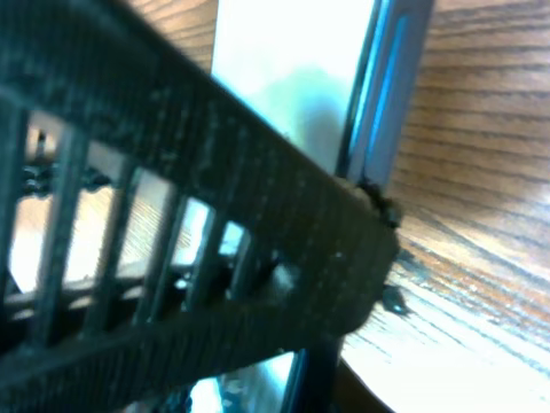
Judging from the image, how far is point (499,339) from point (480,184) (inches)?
About 2.5 inches

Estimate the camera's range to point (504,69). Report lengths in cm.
About 14.2 centimetres

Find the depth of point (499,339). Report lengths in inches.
About 6.0 inches

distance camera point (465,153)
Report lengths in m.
About 0.154 metres

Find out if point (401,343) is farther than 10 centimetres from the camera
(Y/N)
Y

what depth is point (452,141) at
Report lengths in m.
About 0.157 metres

